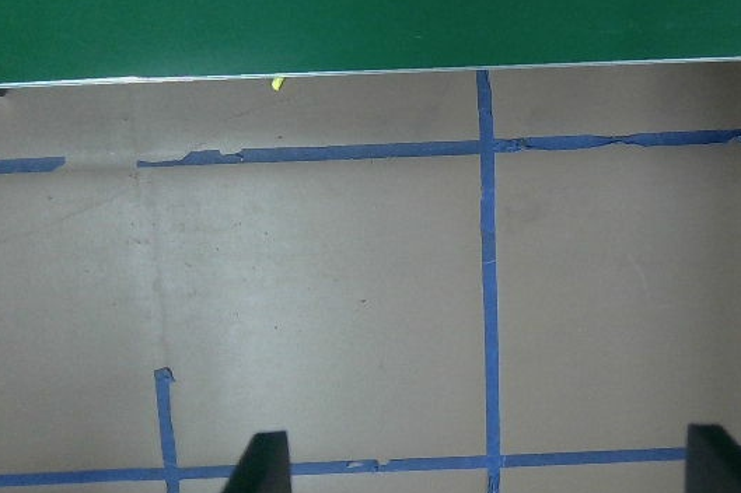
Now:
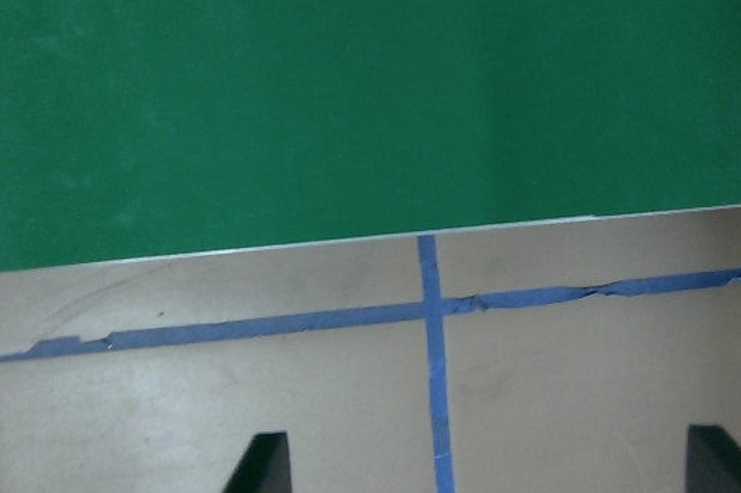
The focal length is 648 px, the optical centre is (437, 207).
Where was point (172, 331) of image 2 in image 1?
[288, 150]
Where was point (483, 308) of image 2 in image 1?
[527, 148]
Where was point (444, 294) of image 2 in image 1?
[496, 135]
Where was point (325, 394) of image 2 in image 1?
[400, 207]
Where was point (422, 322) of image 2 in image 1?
[478, 157]
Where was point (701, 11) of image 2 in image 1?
out of view
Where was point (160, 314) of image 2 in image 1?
[280, 137]
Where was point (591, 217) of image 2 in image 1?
[613, 60]
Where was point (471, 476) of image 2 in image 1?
[509, 281]
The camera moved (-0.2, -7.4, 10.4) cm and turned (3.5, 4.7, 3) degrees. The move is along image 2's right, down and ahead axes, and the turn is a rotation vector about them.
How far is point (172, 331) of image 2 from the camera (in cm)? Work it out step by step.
In image 1: (288, 150)
Lens distortion: small
Without the rotation = (288, 150) rotated by (-3.5, -4.7, -3) degrees = (230, 198)
Shift in y = 198 − 331 = -133 px
Pixels from centre = 198 − 207 = -9 px
Depth = (focal length × move down − pixels from centre × move ahead) / shift = (648 × (-7.4) − (-9) × 10.4) / (-133) = (-4795.2 − (-93.6)) / (-133) = -4701.6 / (-133) = 35.4 cm
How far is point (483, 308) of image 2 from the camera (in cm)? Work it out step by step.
In image 1: (527, 148)
Lens distortion: small
Without the rotation = (527, 148) rotated by (-3.5, -4.7, -3) degrees = (471, 185)
Shift in y = 185 − 308 = -123 px
Pixels from centre = 185 − 207 = -22 px
Depth = (focal length × move down − pixels from centre × move ahead) / shift = (648 × (-7.4) − (-22) × 10.4) / (-123) = (-4795.2 − (-228.8)) / (-123) = -4566.4 / (-123) = 37.1 cm
